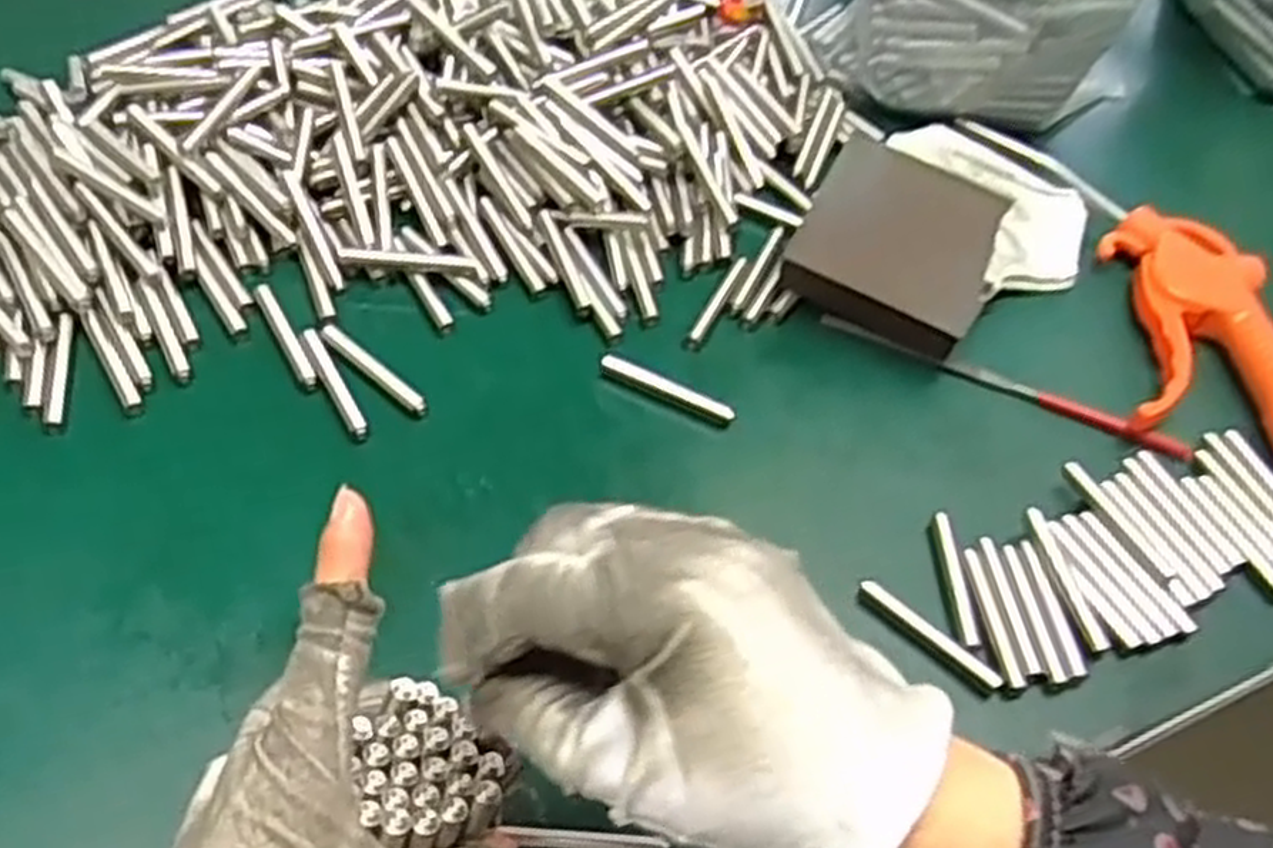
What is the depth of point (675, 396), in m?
0.450
